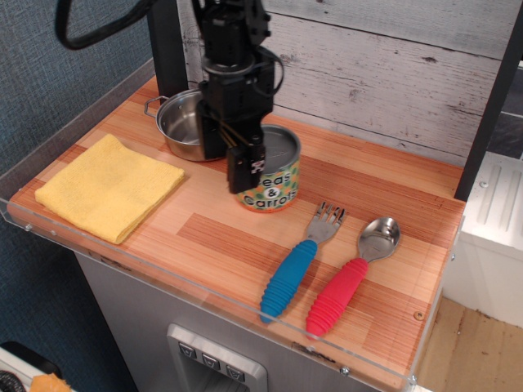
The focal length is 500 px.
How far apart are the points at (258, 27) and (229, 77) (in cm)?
4.2
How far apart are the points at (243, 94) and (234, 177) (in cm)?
6.7
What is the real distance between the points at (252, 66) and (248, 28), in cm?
3.4
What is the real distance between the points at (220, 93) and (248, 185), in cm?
8.6
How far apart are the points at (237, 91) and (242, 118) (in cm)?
2.3
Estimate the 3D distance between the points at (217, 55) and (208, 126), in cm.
8.8
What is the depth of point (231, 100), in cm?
38.3
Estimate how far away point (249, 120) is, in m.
0.394
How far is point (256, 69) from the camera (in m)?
0.377
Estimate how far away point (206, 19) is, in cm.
34.9
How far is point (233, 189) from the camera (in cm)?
41.7
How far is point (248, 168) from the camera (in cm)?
40.0
